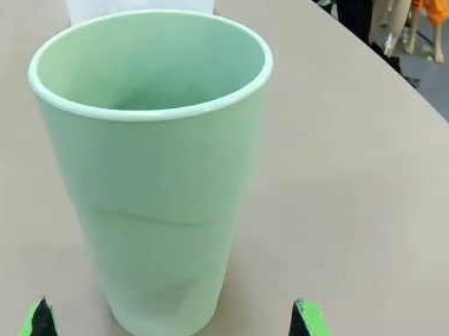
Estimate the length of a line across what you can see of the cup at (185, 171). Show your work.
Physical size ≈ 13.6 cm
Edge pixels: (130, 12), (224, 280)
Size in pixels = sqrt((224 - 130)^2 + (280 - 12)^2) = 284 px
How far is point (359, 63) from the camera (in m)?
0.48
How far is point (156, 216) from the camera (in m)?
0.15
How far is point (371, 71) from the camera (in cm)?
46.6
